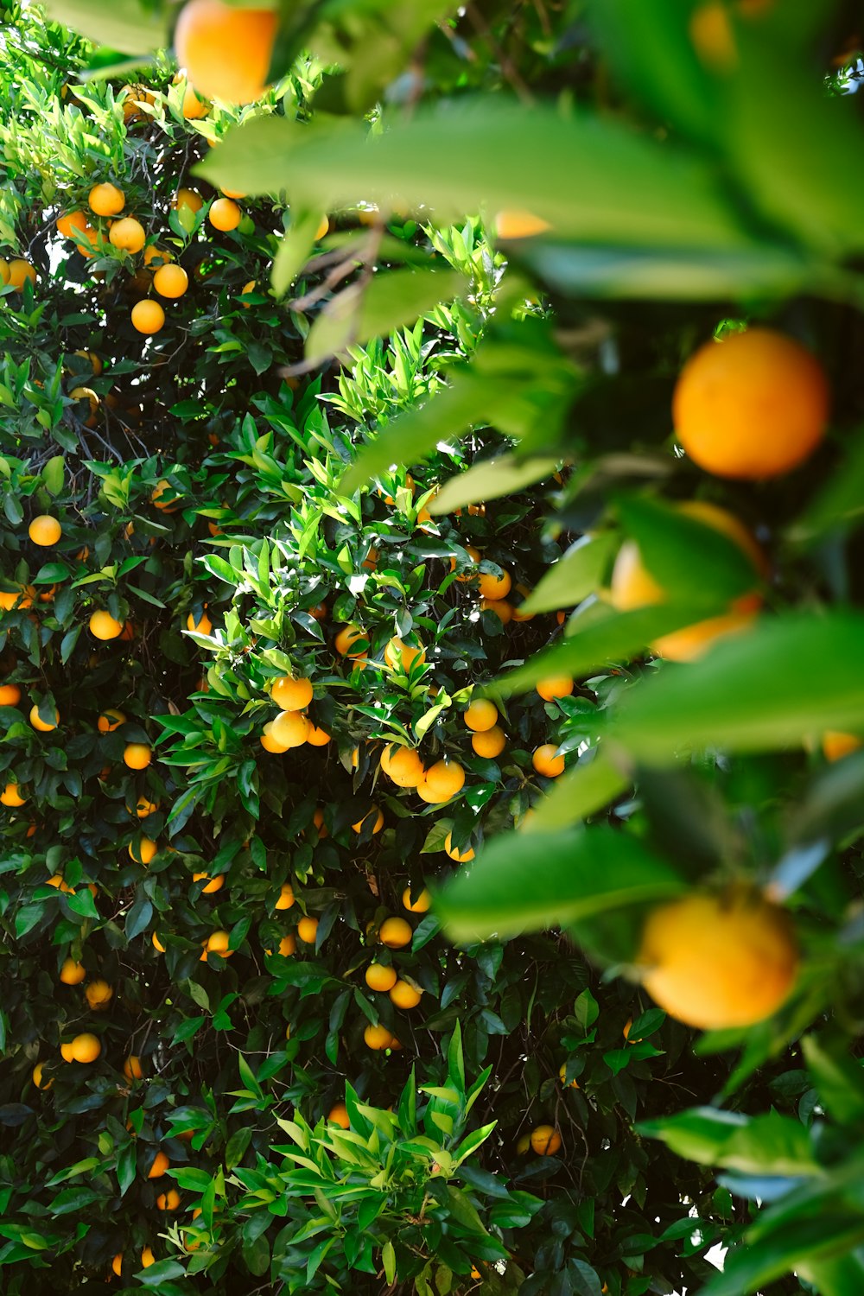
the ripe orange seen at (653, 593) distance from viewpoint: 71 cm.
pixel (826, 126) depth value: 49 cm.
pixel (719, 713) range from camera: 49 cm.
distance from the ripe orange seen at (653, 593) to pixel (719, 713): 22 cm.
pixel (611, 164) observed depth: 50 cm.
